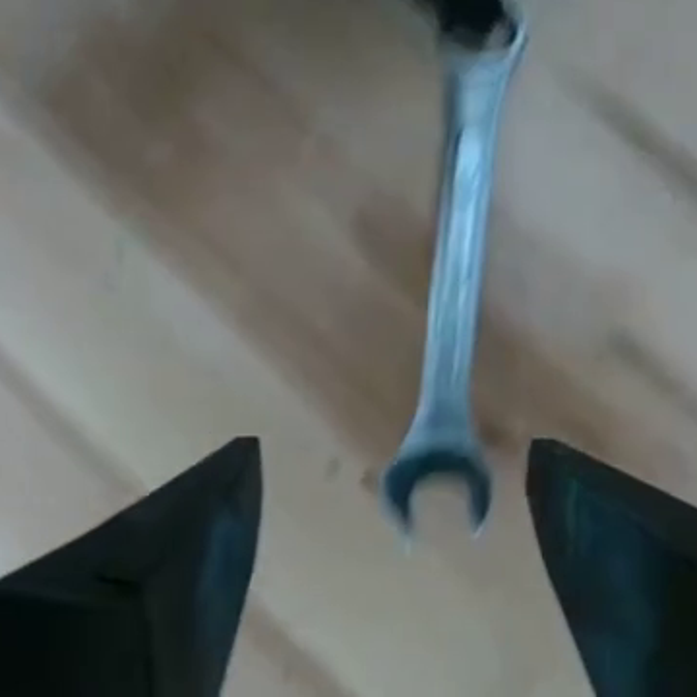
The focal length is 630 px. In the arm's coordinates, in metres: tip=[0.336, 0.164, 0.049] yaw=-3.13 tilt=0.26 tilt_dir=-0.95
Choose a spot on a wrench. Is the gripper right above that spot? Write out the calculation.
Wrench: pixel (440, 448)
Where the gripper would land: (410, 395)
Offset right in the image ≈ 0.008 m
Offset up in the image ≈ -0.013 m
Image right, in the arm's axes = (cos(yaw), sin(yaw)) = (cos(-3.13), sin(-3.13)) = (-1.000, -0.012)
Image up, in the arm's axes = (-sin(yaw), cos(yaw)) = (0.012, -1.000)
Move = offset right · image right + offset up · image up = 0.008 · (-1.000, -0.012) + (-0.013) · (0.012, -1.000) = (-0.008, 0.013) m
New position = tip + move = (0.336, 0.164) + (-0.008, 0.013) = (0.328, 0.177) m
Distance to move = √((-0.008)² + 0.013²) = 0.015 m
Lined up (within 0.02 m)? 0.015 < 0.02, so yes
